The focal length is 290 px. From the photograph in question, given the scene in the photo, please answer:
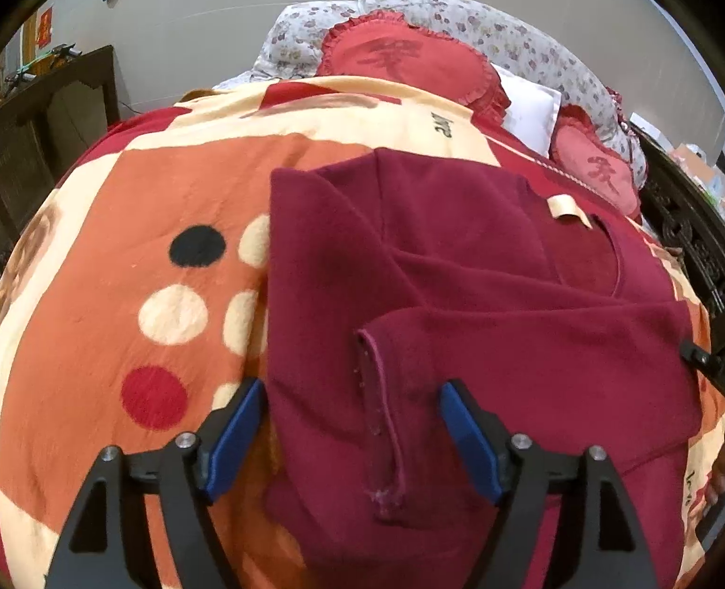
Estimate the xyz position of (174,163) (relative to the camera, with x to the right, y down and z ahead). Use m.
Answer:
(-0.132, -0.095, 0.157)

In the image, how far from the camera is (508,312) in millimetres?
138

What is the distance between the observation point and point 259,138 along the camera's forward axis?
0.170 metres

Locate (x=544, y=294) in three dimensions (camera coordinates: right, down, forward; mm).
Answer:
(108, -1, 147)

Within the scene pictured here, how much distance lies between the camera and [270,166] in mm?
157

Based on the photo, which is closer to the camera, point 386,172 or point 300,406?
point 300,406

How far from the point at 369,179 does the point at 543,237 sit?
120mm

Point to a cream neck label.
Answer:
(564, 208)

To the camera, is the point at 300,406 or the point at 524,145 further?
the point at 524,145

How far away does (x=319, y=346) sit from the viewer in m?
0.097

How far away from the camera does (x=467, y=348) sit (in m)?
0.124

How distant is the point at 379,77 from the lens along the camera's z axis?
444 mm

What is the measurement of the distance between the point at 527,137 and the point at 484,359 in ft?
2.115

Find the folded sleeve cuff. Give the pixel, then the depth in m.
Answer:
[379, 409], 0.088 m

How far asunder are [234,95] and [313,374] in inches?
13.17

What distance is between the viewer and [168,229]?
135mm

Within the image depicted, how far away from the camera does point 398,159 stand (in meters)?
0.148

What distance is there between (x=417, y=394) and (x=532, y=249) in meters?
0.120

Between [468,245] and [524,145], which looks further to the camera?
[524,145]

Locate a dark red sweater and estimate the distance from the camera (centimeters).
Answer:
[457, 277], 14.0 centimeters
